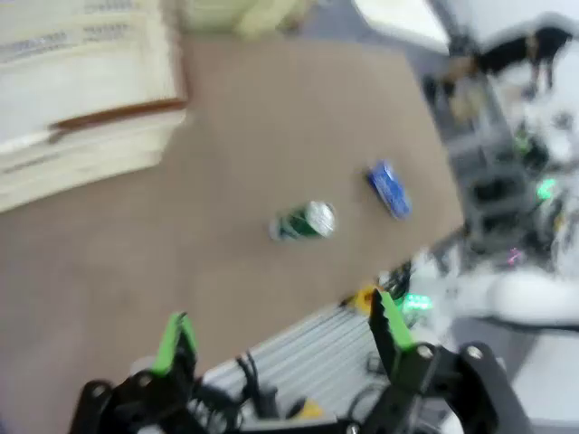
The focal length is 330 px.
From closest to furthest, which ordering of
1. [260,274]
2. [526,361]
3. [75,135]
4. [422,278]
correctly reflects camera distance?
[75,135] < [260,274] < [422,278] < [526,361]

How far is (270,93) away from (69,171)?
414mm

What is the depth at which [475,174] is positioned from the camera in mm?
2457

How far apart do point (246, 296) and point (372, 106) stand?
557 mm

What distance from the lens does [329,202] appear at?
2.138 ft

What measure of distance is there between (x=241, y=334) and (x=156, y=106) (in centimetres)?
37.6

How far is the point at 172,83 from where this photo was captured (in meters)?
0.319

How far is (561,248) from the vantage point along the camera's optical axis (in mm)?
2047

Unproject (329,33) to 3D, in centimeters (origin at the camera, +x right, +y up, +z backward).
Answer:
(28.5, 132.4, -203.1)

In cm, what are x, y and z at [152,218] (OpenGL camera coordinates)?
(-21.0, 0.6, -47.3)

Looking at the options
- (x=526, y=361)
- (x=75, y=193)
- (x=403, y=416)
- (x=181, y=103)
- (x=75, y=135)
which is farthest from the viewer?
(x=526, y=361)

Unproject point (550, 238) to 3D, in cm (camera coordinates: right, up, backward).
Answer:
(205.4, -12.6, -199.2)

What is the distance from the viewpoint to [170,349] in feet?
0.371

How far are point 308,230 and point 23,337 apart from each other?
1.517ft

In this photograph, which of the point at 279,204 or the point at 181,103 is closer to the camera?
the point at 181,103

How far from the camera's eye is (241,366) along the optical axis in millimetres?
645

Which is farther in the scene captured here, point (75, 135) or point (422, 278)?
point (422, 278)

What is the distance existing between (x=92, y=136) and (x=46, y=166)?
84 mm

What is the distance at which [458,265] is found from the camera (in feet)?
7.247

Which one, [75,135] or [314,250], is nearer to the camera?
[75,135]

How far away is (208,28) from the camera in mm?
606

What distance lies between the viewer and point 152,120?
31.7cm

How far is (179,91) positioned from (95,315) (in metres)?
0.333
